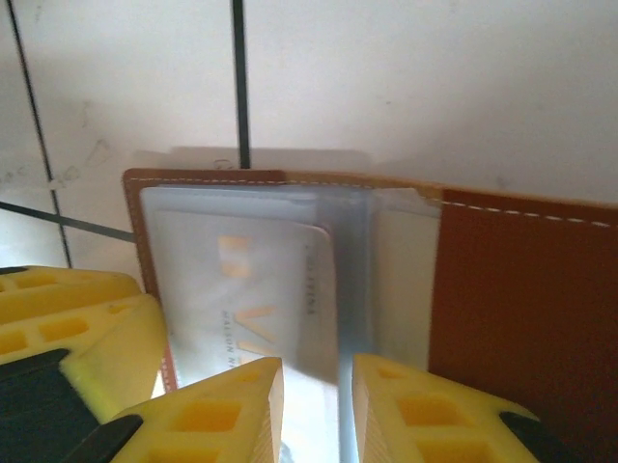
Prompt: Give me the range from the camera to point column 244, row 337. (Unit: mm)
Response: approx. 107 millimeters

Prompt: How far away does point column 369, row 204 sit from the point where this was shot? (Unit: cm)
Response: approx. 8.5 centimeters

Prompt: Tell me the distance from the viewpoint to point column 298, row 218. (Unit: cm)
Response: approx. 8.8 centimeters

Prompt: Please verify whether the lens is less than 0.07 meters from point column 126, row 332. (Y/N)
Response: N

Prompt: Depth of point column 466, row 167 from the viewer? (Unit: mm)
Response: approx. 79 millimeters

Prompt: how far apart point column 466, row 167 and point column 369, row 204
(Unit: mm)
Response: approx. 22 millimeters

